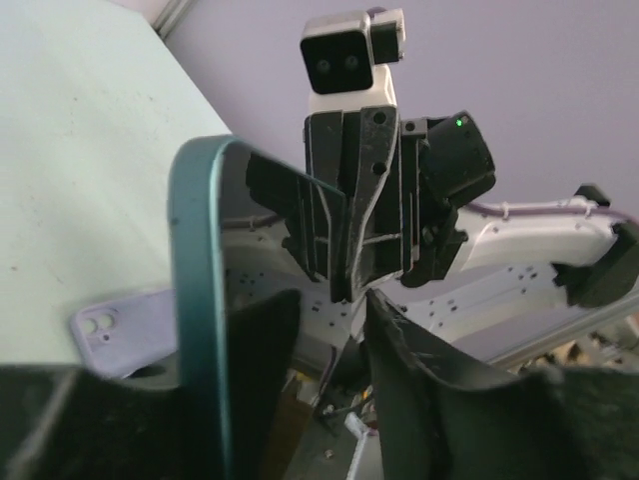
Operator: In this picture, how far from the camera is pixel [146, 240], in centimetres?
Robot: 46 cm.
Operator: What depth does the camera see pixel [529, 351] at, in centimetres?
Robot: 73 cm.
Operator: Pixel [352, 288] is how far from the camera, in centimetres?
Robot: 17 cm.
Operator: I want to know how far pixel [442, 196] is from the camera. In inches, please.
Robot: 12 in.
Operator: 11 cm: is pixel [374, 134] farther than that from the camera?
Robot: Yes.
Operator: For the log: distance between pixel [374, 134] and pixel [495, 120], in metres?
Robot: 0.57 m.
